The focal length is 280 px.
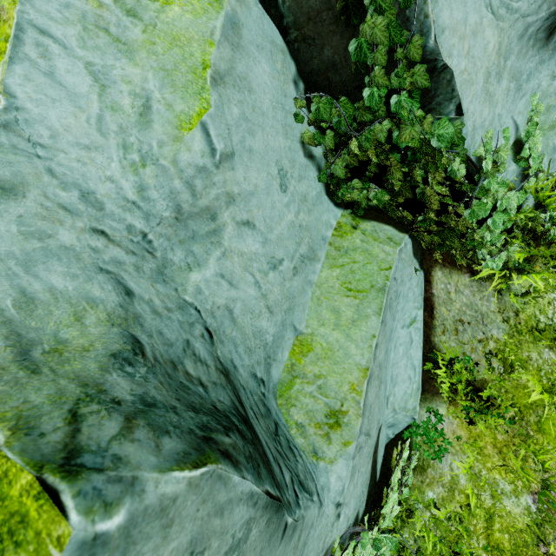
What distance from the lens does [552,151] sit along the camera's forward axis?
9.78 ft

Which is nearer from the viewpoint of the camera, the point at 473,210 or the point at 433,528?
the point at 473,210

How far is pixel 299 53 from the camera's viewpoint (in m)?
2.51

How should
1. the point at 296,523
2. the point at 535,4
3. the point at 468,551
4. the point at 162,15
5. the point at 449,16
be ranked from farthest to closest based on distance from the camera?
1. the point at 468,551
2. the point at 535,4
3. the point at 449,16
4. the point at 162,15
5. the point at 296,523

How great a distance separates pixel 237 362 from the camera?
6.57 feet

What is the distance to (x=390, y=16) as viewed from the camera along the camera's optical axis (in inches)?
75.0

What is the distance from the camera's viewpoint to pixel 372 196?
2629 millimetres

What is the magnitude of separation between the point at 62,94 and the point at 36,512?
2.04 meters

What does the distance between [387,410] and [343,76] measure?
370 centimetres

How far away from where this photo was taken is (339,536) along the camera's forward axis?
2.32 meters

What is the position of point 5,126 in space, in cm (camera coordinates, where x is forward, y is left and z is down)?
(142, 140, -78)

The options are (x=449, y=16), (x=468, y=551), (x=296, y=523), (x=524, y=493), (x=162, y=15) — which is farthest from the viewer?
(x=524, y=493)

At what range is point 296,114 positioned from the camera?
97.1 inches

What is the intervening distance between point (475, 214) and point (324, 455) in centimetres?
253

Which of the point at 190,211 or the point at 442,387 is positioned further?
the point at 442,387

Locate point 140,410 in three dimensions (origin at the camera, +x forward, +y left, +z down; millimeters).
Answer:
(869, 430, 414)

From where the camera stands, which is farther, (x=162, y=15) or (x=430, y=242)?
(x=430, y=242)

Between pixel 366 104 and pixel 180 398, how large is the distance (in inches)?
96.2

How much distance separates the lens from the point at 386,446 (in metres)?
3.86

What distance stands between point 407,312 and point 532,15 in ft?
9.89

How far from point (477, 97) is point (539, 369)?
10.4ft

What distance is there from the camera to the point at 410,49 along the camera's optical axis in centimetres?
203

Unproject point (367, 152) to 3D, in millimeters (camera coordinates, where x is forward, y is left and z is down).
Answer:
(2605, -843, -1177)
